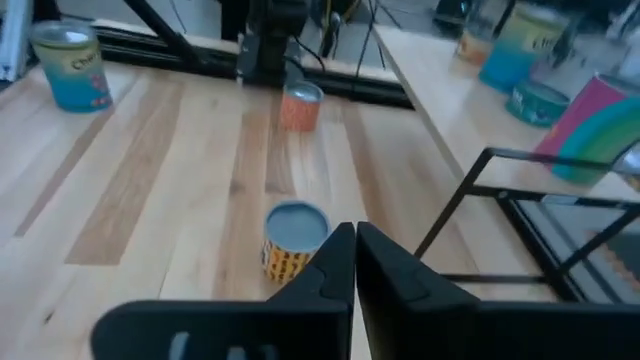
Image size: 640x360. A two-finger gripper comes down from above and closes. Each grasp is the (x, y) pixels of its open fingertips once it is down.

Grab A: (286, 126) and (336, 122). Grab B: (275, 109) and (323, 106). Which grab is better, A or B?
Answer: B

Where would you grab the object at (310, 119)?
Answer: [[275, 103], [325, 113]]

